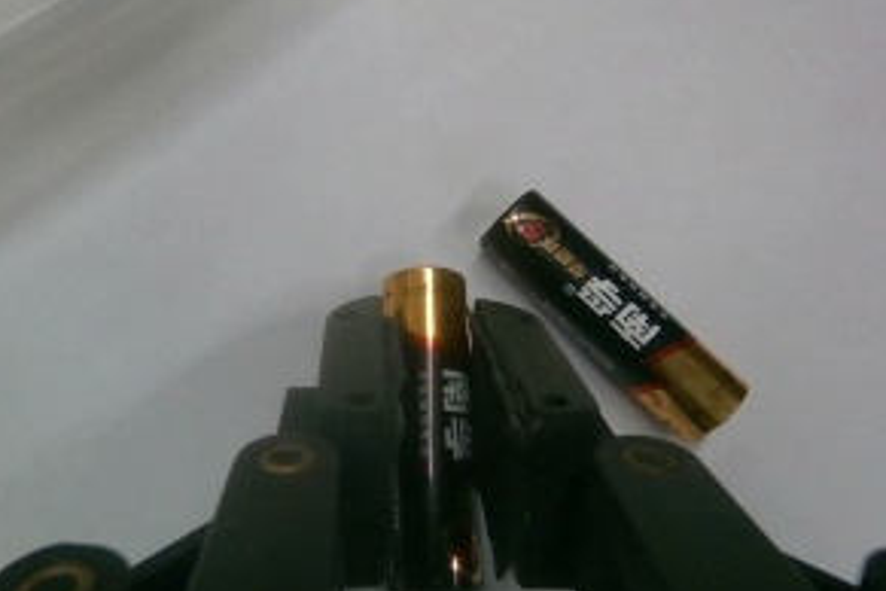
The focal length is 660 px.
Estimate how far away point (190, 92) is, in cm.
12.9
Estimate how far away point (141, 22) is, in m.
0.13
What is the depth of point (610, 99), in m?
0.14
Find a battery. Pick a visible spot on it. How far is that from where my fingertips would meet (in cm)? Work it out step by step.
Where the fingertips would meet: at (418, 361), depth ≈ 11.4 cm
Battery: at (589, 293), depth ≈ 11.1 cm
Ahead = object depth − fingertip depth = 11.1 − 11.4 = -0.3 cm
Right of the fingertips ≈ 2.8 cm
Down from the fingertips ≈ -1.1 cm
Distance = √(ahead² + right² + down²) = √((-0.3)² + 2.8² + (-1.1)²) = 3.0 cm
